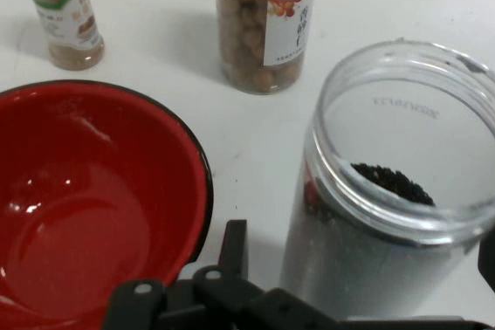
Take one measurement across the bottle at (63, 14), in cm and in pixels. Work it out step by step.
Real size: about 3.3 cm
Edges: (40, 21), (91, 7)
Size in the image = sqrt((91 - 40)^2 + (21 - 7)^2) = 53 px
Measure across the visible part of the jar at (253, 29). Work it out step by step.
Real size: about 6.0 cm
Edges: (219, 29), (308, 29)
Size in the image = 308 - 219 = 89 px
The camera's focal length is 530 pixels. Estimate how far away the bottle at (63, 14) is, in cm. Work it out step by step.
Distance = focal length * real size / size in the image = 530 * 3.3 / 53 = 33.0 cm
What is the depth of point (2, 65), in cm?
38.1
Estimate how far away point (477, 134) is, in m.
0.166
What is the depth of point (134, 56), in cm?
39.5
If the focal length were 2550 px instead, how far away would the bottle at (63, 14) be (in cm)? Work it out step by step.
Distance = focal length * real size / size in the image = 2550 * 3.3 / 53 = 158.8 cm
